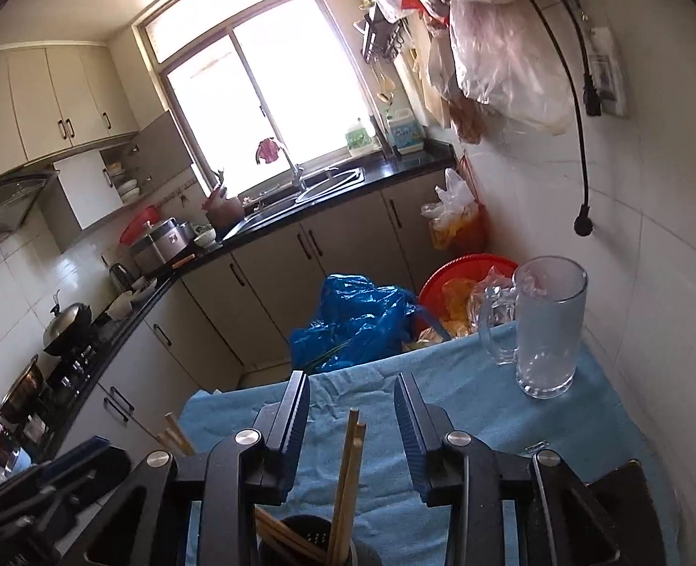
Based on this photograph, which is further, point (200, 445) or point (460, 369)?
point (200, 445)

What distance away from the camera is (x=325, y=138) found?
168.0cm

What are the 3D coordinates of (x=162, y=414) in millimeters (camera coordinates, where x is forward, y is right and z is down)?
(1031, -797, 549)

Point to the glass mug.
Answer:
(548, 326)

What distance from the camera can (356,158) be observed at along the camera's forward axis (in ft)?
5.444

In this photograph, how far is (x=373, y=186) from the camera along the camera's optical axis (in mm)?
1206

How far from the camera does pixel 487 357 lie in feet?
1.256

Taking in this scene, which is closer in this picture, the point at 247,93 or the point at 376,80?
the point at 376,80

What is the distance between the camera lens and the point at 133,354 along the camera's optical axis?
3.272 feet

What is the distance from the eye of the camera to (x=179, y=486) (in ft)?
0.189

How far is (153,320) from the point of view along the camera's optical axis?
117.1cm

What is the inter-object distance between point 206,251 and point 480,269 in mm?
1265

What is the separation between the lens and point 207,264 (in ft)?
4.585

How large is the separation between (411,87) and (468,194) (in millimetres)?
652

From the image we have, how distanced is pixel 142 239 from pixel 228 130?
88.4 cm

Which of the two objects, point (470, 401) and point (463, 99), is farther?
point (463, 99)

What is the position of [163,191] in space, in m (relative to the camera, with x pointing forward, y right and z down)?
(1.722, -1.247, -0.640)

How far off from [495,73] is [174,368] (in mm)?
1525
